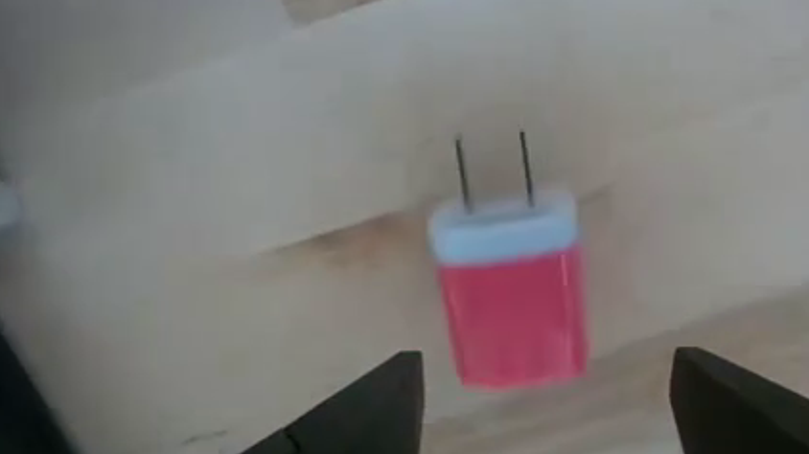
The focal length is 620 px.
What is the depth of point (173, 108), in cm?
13.6
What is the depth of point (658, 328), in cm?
15.6
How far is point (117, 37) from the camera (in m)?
0.130
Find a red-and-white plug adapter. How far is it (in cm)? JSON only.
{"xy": [510, 286], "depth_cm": 12.2}
